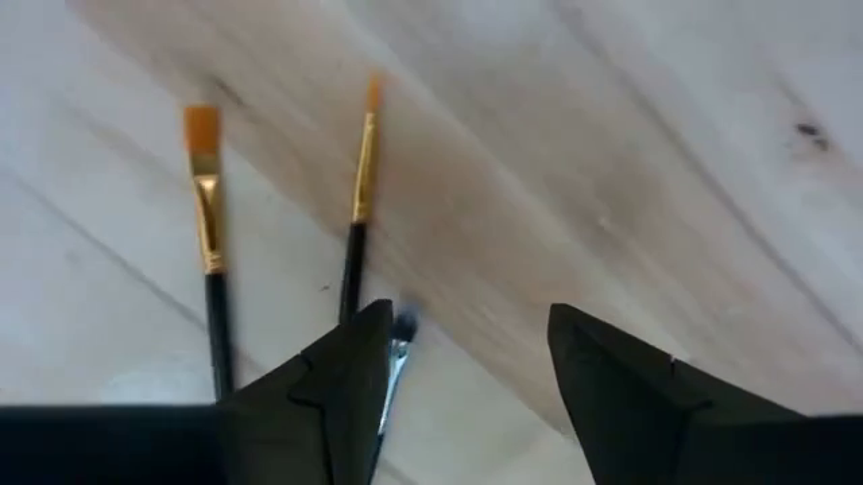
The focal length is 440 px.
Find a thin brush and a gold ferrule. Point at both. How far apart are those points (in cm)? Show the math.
Thin brush: pixel (364, 187), depth ≈ 11.3 cm
Gold ferrule: pixel (370, 125), depth ≈ 10.9 cm
Difference across the image ≈ 1.5 cm
Depth difference = 11.3 − 10.9 = 0.4 cm
Distance = √(difference across the image² + depth difference²) = √(1.5² + 0.4²) = 1.6 cm
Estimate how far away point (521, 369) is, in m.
0.128
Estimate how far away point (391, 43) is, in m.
0.105
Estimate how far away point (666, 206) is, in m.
0.115
